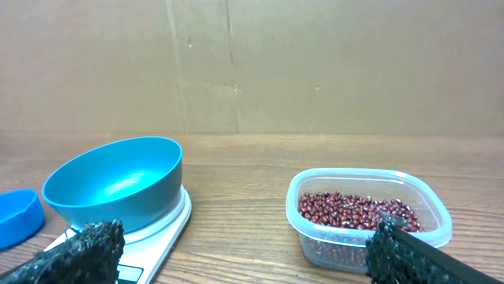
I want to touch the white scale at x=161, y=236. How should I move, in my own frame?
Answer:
Move 112 mm left, 171 mm down and 170 mm forward.
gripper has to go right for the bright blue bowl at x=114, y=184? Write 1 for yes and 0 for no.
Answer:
0
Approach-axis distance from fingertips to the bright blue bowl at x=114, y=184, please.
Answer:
Something like 254 mm.
